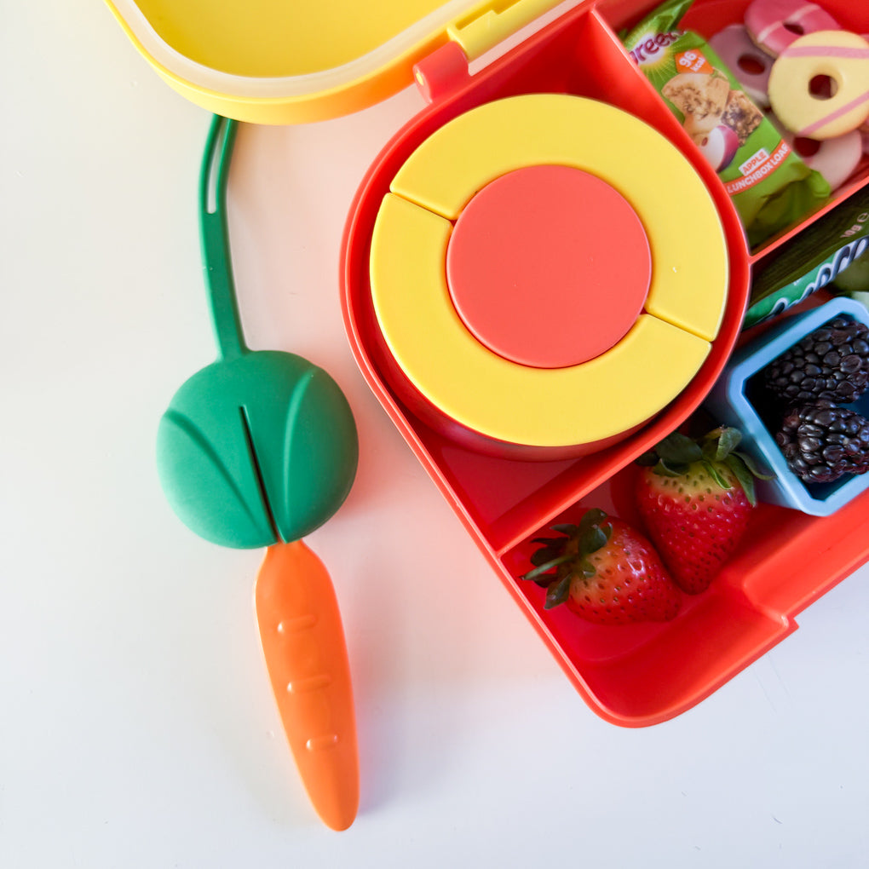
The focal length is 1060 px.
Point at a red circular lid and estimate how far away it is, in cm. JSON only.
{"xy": [549, 266], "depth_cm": 27.3}
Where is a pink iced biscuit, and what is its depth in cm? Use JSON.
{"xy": [744, 61], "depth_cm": 31.7}
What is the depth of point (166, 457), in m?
0.296
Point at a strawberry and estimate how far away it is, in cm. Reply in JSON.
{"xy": [697, 503], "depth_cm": 29.5}
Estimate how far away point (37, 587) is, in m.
0.309
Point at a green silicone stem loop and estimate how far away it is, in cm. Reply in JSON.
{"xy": [218, 238], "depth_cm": 31.3}
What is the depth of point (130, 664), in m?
0.308
